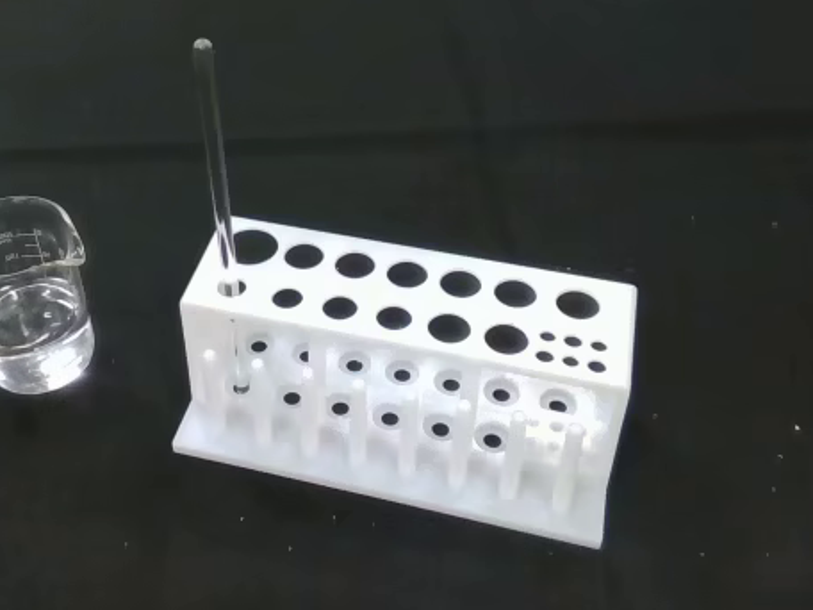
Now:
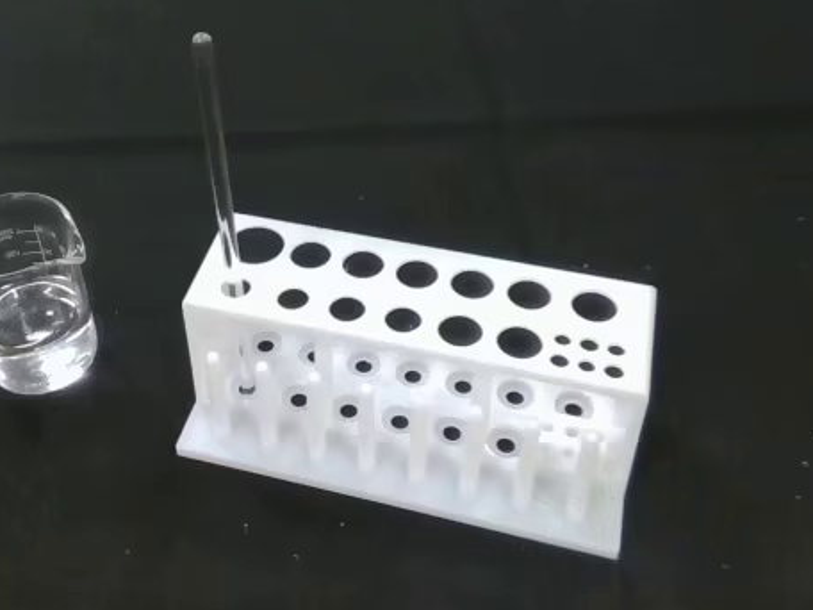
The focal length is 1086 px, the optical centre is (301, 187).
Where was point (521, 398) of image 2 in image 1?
[507, 395]
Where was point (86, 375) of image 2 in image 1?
[83, 375]
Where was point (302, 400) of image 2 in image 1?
[295, 398]
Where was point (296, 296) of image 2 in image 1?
[291, 296]
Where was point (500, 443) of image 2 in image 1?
[486, 438]
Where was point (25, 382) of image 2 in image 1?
[24, 382]
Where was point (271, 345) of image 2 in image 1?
[265, 345]
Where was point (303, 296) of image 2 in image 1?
[298, 296]
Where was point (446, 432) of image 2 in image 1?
[435, 428]
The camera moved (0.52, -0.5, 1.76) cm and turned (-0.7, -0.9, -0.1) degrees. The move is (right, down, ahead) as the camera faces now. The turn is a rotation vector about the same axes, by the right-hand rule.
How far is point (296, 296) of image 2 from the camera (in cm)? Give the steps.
In image 1: (291, 296)
Lens distortion: small
With the camera's turn undone = (291, 296) rotated by (0.7, 0.9, 0.1) degrees = (308, 283)
Parallax in y = 283 − 296 = -13 px
Pixels from centre = 283 − 187 = 96 px
Depth = (focal length × move down − pixels from centre × move ahead) ÷ parallax = (1086 × (-0.5) − 96 × 1.76) ÷ (-13) = (-543 − 168.96) ÷ (-13) = -711.96 ÷ (-13) = 54.8 cm
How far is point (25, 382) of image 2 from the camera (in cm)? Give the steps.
In image 1: (24, 382)
Lens distortion: small
With the camera's turn undone = (24, 382) rotated by (0.7, 0.9, 0.1) degrees = (42, 367)
Parallax in x = 42 − 25 = 17 px
Pixels from centre = 42 − 301 = -259 px
Depth = (focal length × move right − pixels from centre × move ahead) ÷ parallax = (1086 × 0.52 − (-259) × 1.76) ÷ 17 = (564.72 − (-455.84)) ÷ 17 = 1020.56 ÷ 17 = 60.0 cm
